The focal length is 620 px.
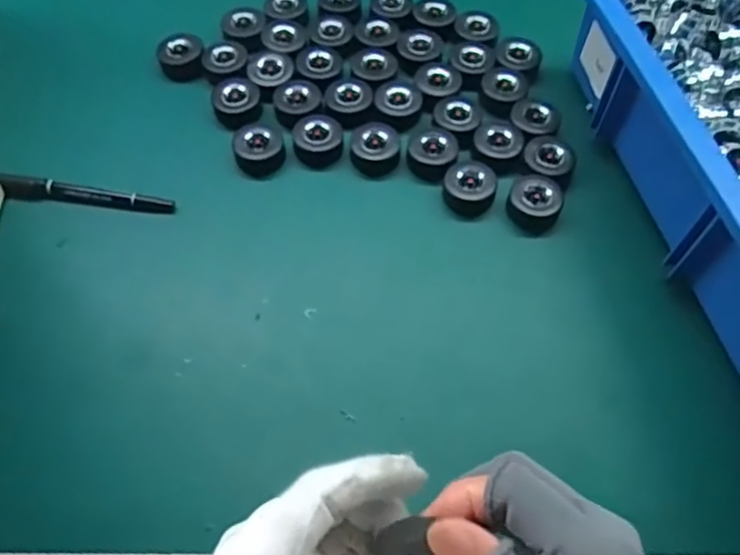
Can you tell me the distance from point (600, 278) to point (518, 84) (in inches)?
6.69

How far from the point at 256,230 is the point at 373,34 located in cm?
20.0

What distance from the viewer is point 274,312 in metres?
0.411

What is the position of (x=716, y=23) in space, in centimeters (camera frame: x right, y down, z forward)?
(23.5, -17.2, 42.4)

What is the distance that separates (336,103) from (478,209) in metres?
0.139

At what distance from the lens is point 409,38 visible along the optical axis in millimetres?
513

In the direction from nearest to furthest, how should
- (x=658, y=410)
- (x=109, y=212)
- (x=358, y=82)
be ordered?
(x=658, y=410)
(x=109, y=212)
(x=358, y=82)

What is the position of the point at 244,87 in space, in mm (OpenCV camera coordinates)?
(-97, -147, 482)

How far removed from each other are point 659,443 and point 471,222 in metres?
0.188

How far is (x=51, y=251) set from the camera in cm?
43.4

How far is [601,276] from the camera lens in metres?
0.429

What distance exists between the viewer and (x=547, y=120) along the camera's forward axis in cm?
47.2

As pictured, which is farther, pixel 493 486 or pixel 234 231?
pixel 234 231

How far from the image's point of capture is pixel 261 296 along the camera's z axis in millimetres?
418

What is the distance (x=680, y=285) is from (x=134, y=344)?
1.229 feet

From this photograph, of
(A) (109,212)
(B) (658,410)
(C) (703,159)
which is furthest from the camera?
(A) (109,212)

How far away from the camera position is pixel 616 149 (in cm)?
46.9

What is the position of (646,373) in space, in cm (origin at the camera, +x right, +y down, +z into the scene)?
(17.7, 6.2, 40.1)

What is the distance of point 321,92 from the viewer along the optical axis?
0.485m

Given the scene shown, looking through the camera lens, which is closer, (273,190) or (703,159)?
(703,159)

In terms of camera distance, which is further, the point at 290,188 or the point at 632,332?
the point at 290,188

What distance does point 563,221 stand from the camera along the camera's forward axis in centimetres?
45.0

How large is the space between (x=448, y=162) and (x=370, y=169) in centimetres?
5.8
